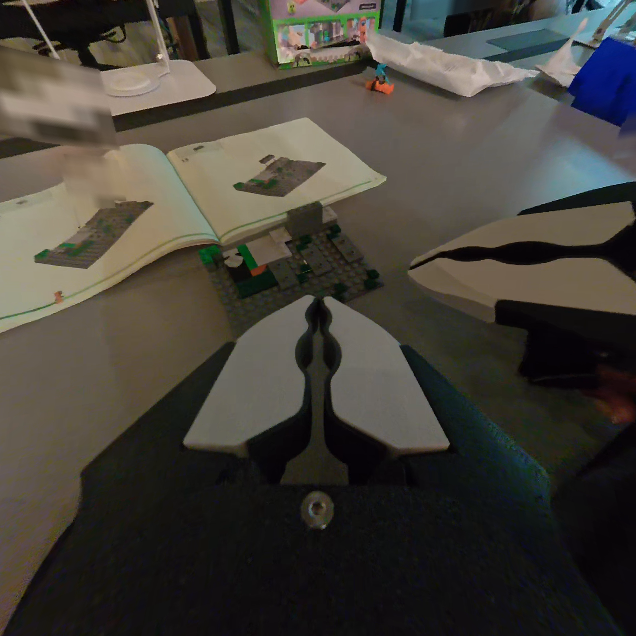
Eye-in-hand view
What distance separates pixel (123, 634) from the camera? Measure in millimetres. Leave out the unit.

37

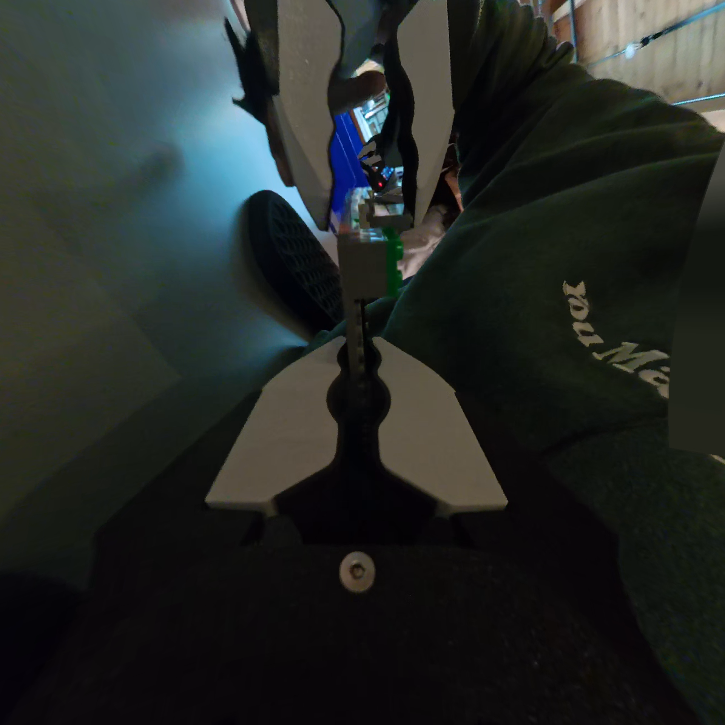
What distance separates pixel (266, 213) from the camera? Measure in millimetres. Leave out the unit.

264

